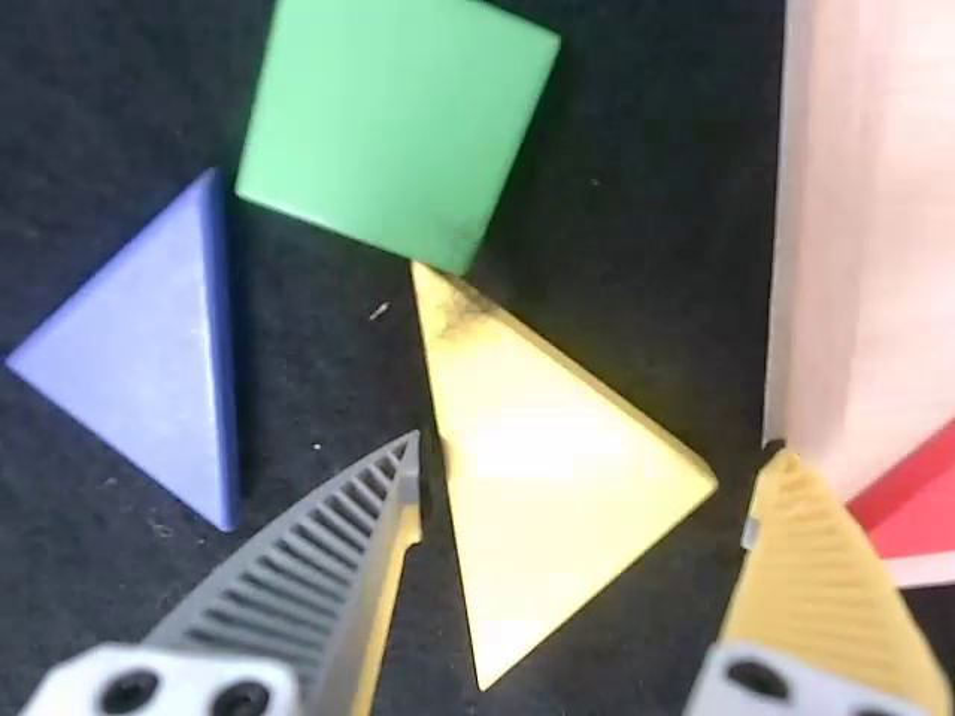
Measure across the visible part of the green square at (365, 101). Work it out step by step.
Real span ≈ 3.5 cm
Endpoints: (262, 65), (515, 155)
Span in the image = √((515 − 262)² + (155 − 65)²) = 269 px
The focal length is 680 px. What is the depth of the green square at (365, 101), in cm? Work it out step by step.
Distance from the camera = focal length × real span / span in the image = 680 × 3.5 / 269 = 8.8 cm
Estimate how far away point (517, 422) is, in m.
0.116
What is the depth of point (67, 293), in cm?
11.0
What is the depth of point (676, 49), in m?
0.094
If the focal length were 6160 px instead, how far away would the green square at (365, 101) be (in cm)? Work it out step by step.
Distance from the camera = focal length × real span / span in the image = 6160 × 3.5 / 269 = 80.1 cm
